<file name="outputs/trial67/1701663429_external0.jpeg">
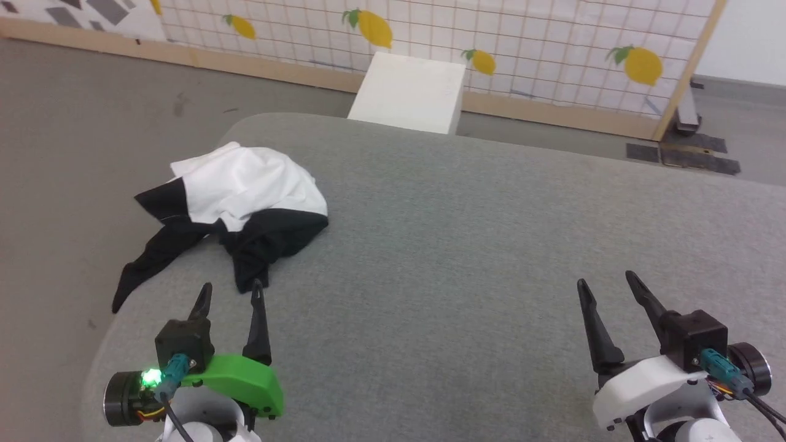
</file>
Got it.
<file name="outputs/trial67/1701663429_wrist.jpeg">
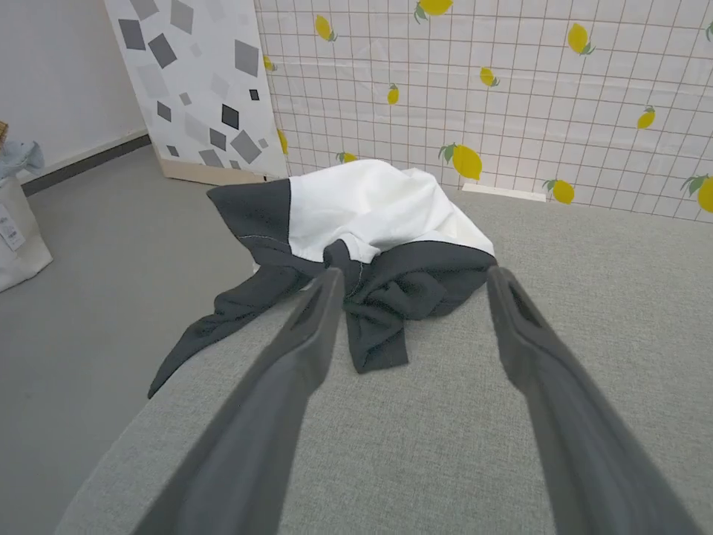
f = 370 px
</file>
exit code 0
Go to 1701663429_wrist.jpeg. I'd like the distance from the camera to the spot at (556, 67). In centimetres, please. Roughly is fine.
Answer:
73 cm or so.
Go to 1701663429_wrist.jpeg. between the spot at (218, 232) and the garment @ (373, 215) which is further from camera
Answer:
The farther one is the spot at (218, 232).
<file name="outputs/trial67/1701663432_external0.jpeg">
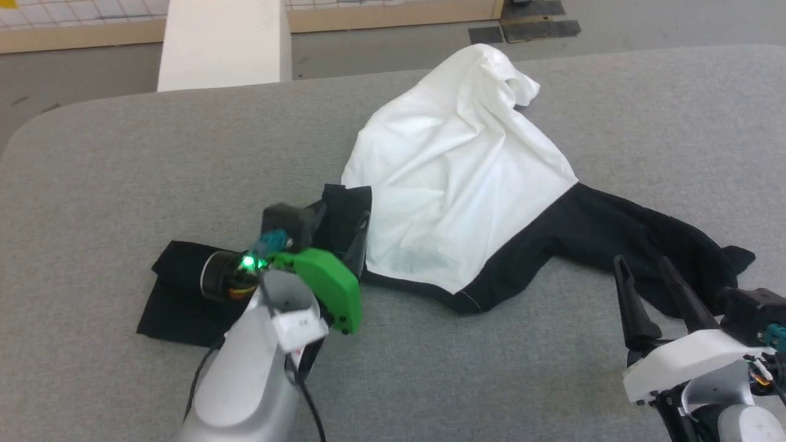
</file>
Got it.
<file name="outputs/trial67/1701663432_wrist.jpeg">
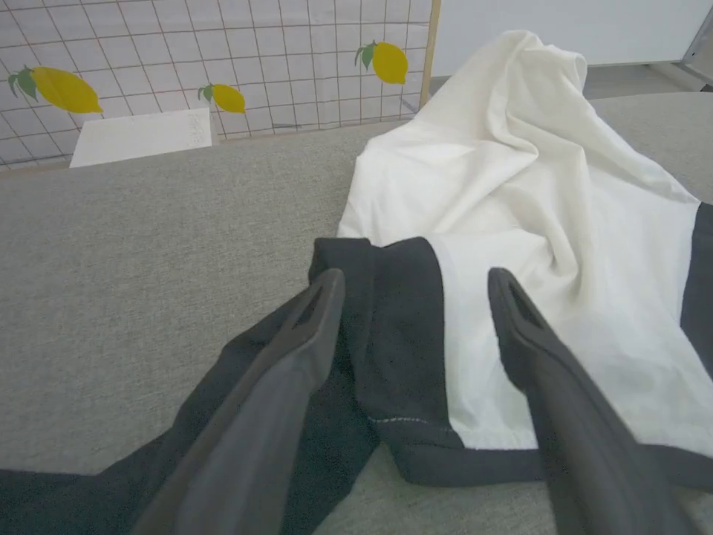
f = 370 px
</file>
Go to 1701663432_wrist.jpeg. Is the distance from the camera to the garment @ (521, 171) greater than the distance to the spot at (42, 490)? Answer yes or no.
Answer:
yes
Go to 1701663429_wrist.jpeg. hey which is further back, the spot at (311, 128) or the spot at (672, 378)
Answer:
Looks like the spot at (311, 128).
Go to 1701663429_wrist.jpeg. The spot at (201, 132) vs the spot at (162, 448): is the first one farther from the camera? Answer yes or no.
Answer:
yes
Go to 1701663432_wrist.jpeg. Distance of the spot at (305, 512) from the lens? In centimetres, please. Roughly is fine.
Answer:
The camera is 13 cm from the spot at (305, 512).
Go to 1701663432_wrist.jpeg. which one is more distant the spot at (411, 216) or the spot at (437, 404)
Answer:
The spot at (411, 216) lies farther out.
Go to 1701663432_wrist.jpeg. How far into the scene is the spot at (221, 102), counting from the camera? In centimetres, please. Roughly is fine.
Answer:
I'd say 74 cm.
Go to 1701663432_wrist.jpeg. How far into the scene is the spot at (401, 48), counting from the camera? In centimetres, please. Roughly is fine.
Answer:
I'd say 74 cm.
